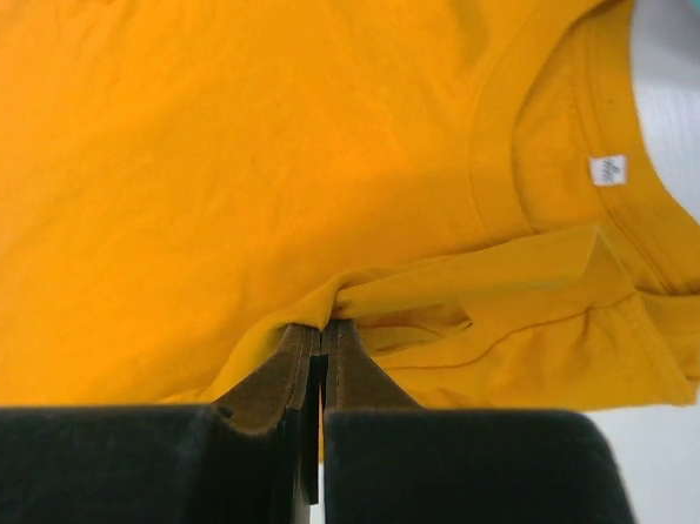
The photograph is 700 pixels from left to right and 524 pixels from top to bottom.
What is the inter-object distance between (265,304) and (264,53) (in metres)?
0.141

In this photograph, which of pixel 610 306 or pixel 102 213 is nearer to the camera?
pixel 610 306

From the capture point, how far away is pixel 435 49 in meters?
0.239

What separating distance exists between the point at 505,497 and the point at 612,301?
23.6 centimetres

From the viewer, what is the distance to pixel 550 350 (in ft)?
0.784

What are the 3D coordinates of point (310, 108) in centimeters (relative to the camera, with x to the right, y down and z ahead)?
(-2.2, -8.4, 25.3)

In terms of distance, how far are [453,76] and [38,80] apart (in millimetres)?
247

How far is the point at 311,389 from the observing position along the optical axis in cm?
8.8

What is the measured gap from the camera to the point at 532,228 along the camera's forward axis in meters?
0.240

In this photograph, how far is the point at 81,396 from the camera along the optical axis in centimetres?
29.4

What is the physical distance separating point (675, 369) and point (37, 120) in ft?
1.261

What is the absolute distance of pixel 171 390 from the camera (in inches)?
11.16

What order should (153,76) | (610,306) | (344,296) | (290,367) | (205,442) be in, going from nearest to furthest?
(205,442)
(290,367)
(344,296)
(610,306)
(153,76)

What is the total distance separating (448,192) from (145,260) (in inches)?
7.20

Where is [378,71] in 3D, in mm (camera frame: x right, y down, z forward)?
(15, -101, 245)

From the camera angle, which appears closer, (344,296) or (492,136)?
(344,296)

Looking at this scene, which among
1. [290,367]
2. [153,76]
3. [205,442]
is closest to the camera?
[205,442]

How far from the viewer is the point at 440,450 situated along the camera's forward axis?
0.032 m

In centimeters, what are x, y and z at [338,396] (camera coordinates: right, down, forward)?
(-0.2, 2.4, 8.1)

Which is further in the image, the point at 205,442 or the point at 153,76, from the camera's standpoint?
the point at 153,76

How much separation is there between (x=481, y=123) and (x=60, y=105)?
9.77 inches

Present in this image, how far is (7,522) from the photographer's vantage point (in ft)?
0.095

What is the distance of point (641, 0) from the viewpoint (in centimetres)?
22.4
